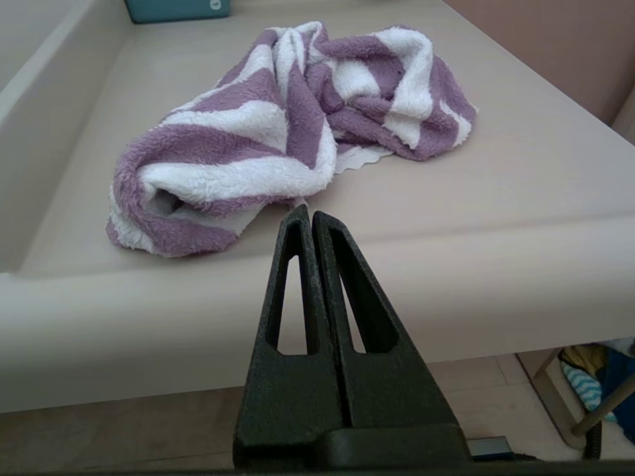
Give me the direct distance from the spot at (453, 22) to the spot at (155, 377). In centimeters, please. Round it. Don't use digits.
Forty-two centimetres.
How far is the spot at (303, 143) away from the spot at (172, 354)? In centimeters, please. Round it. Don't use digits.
Thirteen centimetres.
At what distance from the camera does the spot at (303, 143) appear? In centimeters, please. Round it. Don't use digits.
Twenty-four centimetres.
